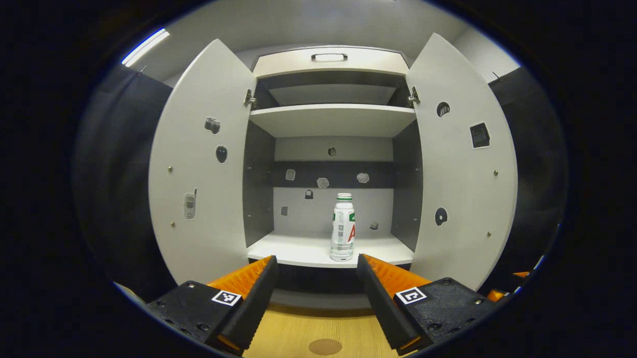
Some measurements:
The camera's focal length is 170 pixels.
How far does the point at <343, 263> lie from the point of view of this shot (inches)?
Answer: 14.7 inches
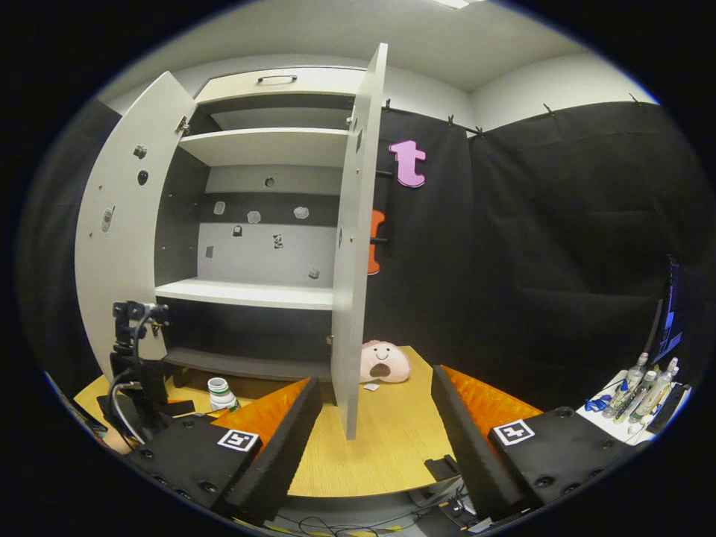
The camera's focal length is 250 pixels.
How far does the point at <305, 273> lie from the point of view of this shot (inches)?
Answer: 33.0 inches
